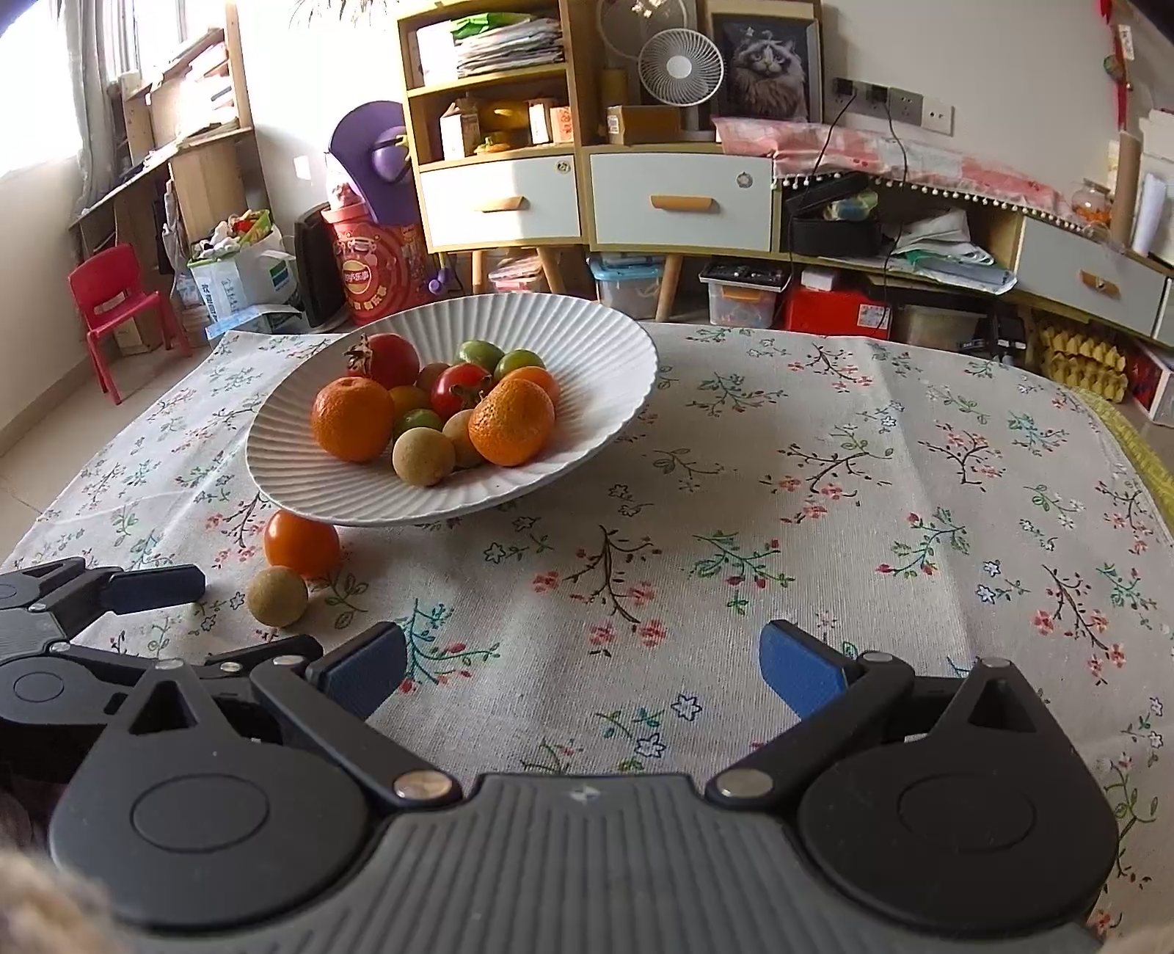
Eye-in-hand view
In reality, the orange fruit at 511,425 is 4 cm wide.
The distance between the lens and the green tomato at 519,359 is 27 cm.
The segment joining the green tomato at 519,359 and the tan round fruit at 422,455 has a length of 8 cm.
